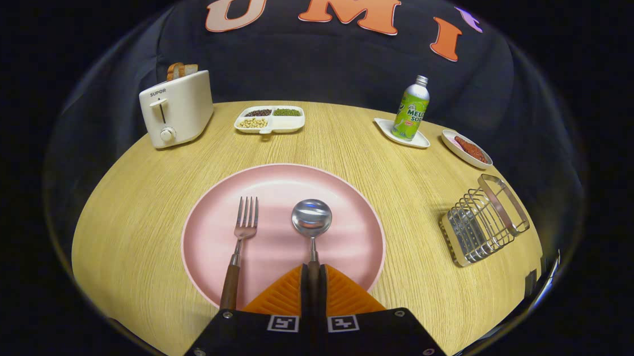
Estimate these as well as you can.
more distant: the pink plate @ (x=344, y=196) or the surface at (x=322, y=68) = surface at (x=322, y=68)
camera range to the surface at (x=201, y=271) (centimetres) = 12.3
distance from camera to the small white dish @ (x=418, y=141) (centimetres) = 41.9
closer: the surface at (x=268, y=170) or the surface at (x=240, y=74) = surface at (x=268, y=170)
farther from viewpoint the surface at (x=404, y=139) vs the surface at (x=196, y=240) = surface at (x=404, y=139)
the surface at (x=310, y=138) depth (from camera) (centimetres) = 36.4
